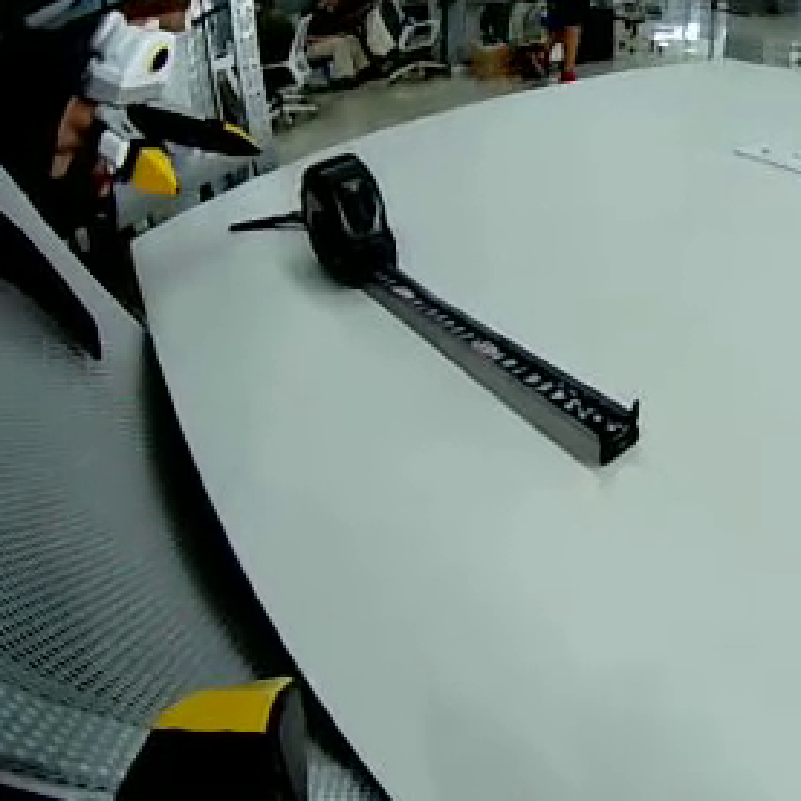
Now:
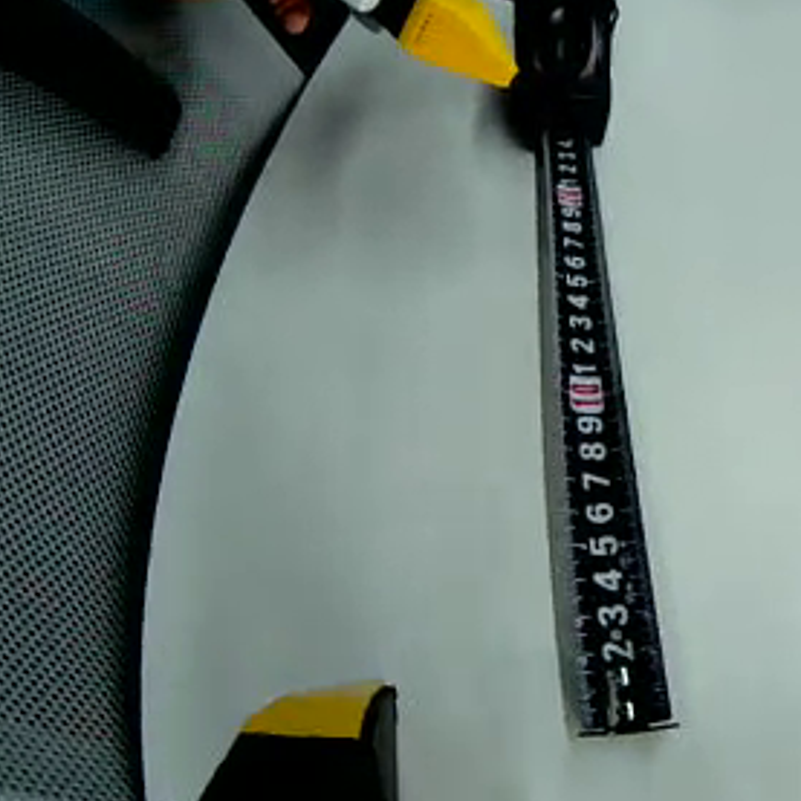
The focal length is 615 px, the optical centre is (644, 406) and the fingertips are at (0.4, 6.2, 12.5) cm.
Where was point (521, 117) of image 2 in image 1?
[340, 271]
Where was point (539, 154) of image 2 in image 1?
[370, 287]
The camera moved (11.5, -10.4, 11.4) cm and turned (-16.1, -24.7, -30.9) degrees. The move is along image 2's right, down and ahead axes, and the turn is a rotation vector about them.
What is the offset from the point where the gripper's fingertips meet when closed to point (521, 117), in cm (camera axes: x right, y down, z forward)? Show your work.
In image 1: (340, 271)
Lens distortion: too large to triangulate
Depth ≈ 26.7 cm
Right of the camera ≈ -5.9 cm
Down from the camera ≈ -13.8 cm
From the fingertips = (right, down, depth) − fingertips = (-5.9, -13.8, 26.7) − (0.4, 6.2, 12.5) = (-6.3, -20.0, 14.2) cm
Between the fingers? no
